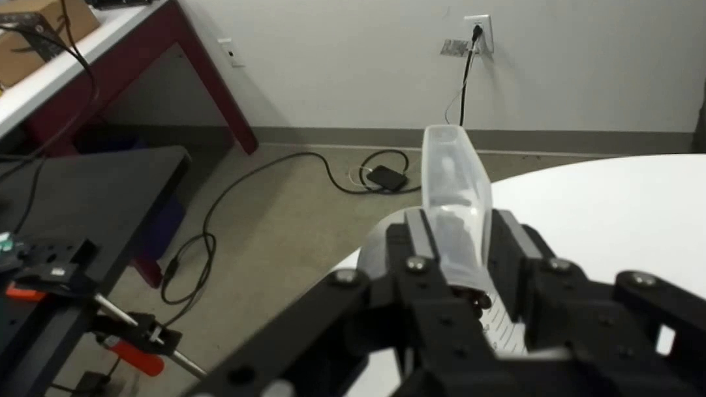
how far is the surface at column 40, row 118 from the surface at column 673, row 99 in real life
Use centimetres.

The distance is about 163.2cm.

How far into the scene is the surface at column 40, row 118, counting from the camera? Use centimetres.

121.6cm, roughly.

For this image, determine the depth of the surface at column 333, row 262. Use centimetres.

148.8cm.

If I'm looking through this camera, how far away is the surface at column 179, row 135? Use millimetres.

About 2158mm.

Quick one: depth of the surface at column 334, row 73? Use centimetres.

Approximately 158.5cm.

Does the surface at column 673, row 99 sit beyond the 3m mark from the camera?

No

